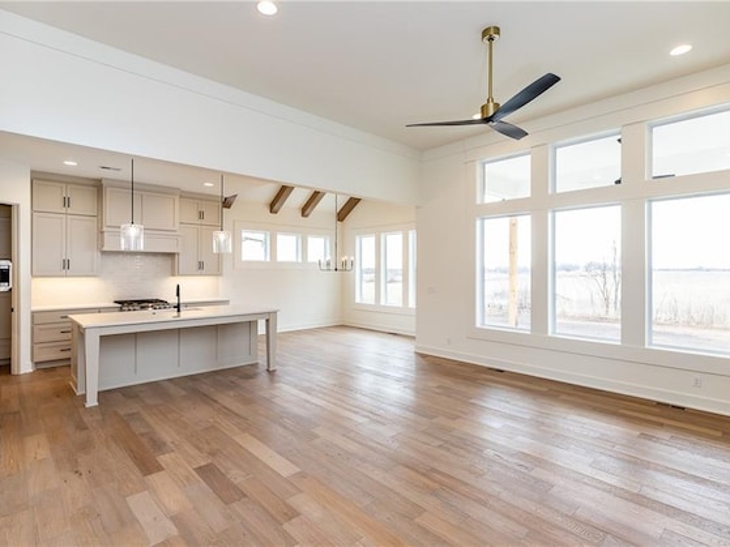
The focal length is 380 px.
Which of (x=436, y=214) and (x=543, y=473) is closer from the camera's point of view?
(x=543, y=473)

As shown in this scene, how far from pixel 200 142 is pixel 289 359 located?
3485 mm

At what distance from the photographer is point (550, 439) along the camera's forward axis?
326 centimetres

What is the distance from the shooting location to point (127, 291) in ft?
22.0

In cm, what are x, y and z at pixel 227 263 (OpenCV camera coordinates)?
(-292, -22, 801)

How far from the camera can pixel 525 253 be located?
5.43m

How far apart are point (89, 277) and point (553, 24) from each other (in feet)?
23.7

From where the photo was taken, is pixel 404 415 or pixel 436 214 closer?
pixel 404 415

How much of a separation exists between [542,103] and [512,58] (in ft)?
4.28

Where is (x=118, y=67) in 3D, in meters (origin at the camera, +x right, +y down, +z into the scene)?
(-2.21, -1.84, 3.35)

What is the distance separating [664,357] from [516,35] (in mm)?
3609

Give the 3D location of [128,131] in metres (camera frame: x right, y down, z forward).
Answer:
(-2.15, -1.29, 3.40)

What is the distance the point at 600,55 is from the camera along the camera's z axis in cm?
356

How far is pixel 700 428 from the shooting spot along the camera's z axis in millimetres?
3510

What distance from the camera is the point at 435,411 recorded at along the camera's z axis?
384 cm

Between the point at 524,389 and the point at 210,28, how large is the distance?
16.0ft

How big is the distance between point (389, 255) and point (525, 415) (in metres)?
5.78

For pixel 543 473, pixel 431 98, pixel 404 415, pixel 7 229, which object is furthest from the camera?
pixel 7 229

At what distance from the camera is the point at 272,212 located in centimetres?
865

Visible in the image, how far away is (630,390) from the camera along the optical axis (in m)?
4.39

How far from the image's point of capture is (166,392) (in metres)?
4.37

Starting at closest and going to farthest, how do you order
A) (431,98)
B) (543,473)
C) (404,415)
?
(543,473)
(404,415)
(431,98)

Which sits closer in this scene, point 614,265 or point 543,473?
point 543,473
